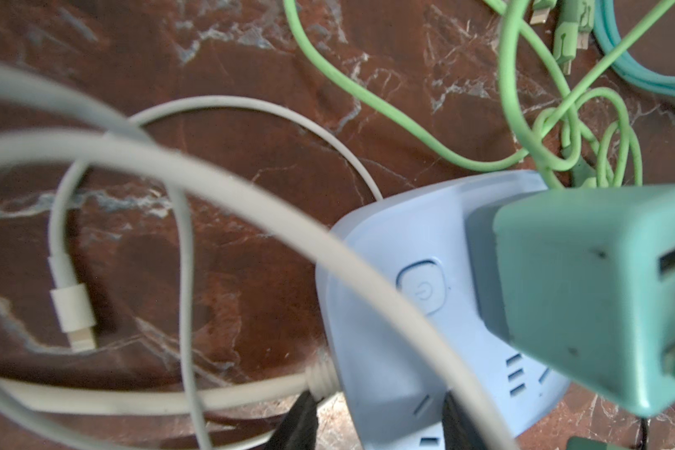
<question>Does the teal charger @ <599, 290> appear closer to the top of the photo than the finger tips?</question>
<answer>yes</answer>
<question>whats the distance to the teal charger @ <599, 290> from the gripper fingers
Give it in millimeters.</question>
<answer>74</answer>
